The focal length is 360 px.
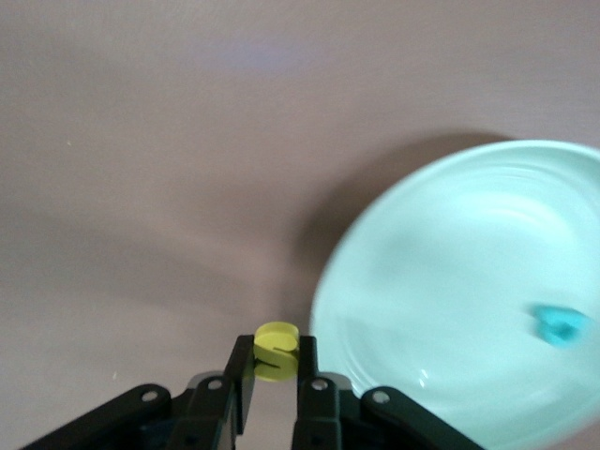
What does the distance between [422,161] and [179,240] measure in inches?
5.33

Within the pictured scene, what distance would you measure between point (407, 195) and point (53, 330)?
0.697 feet

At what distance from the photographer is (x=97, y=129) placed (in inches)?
6.87

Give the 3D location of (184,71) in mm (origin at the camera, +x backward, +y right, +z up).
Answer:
(-169, -55, 73)

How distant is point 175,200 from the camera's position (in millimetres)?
188

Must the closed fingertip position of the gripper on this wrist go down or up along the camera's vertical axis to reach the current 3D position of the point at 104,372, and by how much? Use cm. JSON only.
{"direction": "down", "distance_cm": 2.9}

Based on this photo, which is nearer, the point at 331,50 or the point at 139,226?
the point at 331,50

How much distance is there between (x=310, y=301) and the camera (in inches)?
8.31

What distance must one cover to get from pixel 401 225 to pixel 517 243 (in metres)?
0.07

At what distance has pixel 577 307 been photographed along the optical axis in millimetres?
214

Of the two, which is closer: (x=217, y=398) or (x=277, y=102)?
(x=217, y=398)

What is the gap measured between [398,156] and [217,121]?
0.09 m

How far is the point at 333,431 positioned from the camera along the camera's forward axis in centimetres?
9.0

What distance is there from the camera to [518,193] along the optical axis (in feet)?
0.63

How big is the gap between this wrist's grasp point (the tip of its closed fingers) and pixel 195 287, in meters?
0.07

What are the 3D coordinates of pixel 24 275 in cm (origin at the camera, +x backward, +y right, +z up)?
(-19.5, -15.1, -2.6)

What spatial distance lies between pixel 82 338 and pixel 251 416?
0.376ft

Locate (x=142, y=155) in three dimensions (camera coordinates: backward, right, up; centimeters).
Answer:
(-18.0, -8.0, 3.6)

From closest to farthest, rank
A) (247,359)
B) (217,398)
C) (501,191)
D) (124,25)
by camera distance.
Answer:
(217,398)
(247,359)
(124,25)
(501,191)

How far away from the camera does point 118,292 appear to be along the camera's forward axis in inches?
7.96

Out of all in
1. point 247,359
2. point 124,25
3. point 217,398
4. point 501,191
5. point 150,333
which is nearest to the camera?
point 217,398

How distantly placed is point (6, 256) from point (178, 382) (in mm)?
119

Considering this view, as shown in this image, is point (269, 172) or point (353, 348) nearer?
point (269, 172)

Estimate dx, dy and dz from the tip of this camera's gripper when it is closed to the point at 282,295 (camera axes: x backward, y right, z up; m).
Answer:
(-0.045, 0.000, 0.020)

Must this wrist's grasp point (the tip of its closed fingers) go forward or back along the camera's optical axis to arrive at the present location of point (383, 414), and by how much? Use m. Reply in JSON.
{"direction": "back", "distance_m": 0.062}

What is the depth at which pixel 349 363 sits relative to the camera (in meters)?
0.22

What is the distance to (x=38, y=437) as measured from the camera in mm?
230
